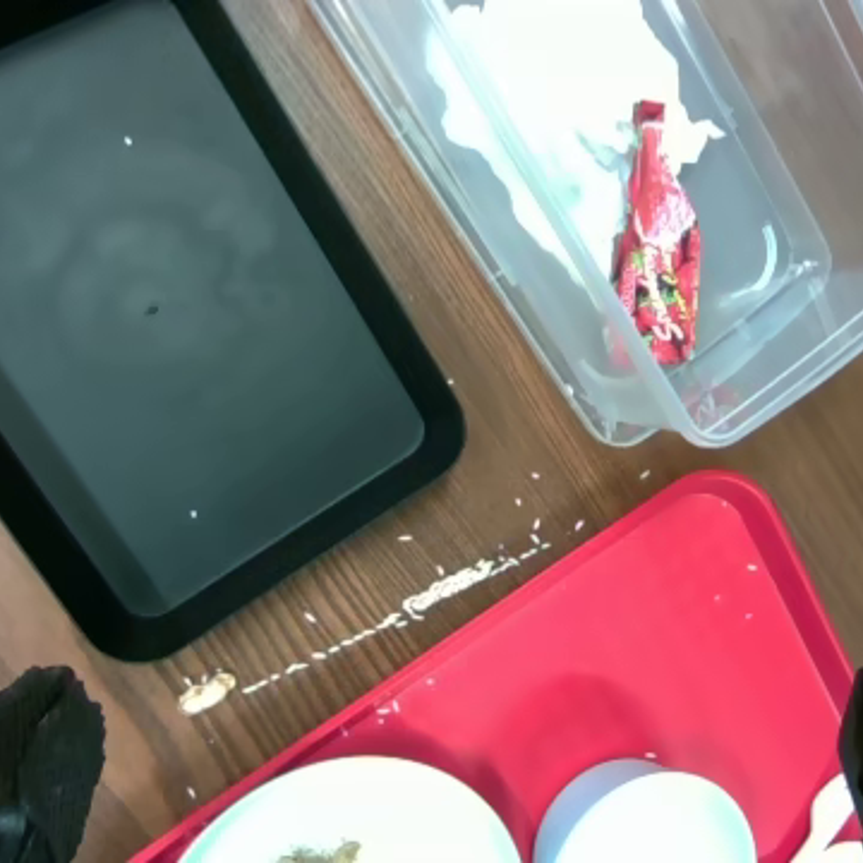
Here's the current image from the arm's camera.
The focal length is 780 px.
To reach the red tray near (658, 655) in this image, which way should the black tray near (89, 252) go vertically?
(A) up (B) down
(B)
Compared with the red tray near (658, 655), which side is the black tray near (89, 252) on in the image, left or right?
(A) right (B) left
(B)
